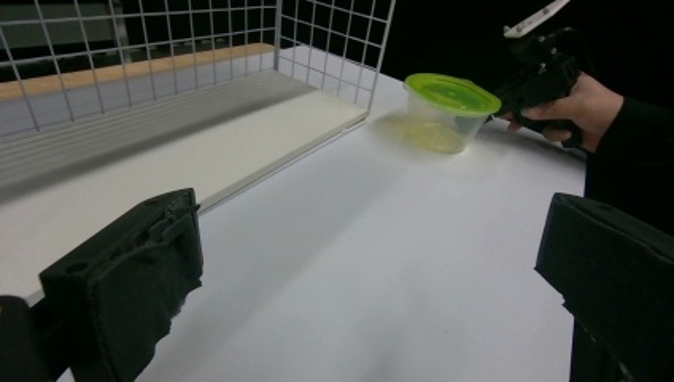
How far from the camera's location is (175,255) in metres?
0.080

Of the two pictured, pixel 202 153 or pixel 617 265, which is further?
pixel 202 153

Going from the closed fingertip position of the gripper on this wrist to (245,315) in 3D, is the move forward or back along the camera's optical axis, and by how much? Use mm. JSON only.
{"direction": "forward", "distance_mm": 82}

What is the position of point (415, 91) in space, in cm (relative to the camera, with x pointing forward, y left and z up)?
(36.5, -8.5, 10.5)

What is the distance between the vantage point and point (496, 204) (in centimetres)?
32.9

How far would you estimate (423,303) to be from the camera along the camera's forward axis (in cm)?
22.2

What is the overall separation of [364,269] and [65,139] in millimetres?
257

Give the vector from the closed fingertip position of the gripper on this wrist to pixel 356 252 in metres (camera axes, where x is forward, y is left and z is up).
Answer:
(0.137, -0.005, -0.038)

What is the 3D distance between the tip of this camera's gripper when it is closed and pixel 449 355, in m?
0.133

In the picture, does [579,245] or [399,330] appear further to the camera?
[399,330]

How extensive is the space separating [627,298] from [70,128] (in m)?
0.361

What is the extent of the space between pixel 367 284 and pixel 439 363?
0.204 feet

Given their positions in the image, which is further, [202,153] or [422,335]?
[202,153]

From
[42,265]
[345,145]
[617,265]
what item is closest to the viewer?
[617,265]

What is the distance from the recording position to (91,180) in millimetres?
241

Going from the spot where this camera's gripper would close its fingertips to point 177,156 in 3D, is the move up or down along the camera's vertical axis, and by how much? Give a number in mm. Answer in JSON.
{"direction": "up", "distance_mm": 34}

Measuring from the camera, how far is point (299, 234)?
253 millimetres

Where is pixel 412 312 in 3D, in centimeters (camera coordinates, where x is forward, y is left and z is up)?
(21.5, -4.8, -7.7)

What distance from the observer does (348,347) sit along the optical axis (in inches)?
7.49

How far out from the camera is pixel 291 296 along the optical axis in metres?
0.210

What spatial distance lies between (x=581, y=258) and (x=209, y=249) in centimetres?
20.8

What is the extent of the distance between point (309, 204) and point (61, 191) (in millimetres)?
171

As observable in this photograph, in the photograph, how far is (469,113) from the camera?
0.345 metres

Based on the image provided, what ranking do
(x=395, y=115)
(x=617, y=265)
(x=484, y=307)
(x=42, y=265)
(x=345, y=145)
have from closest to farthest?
(x=617, y=265) → (x=42, y=265) → (x=484, y=307) → (x=345, y=145) → (x=395, y=115)

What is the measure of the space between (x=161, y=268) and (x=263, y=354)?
126 mm

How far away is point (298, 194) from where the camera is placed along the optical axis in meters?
0.290

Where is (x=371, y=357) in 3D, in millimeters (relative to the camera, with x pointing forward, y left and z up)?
(188, -20, -91)
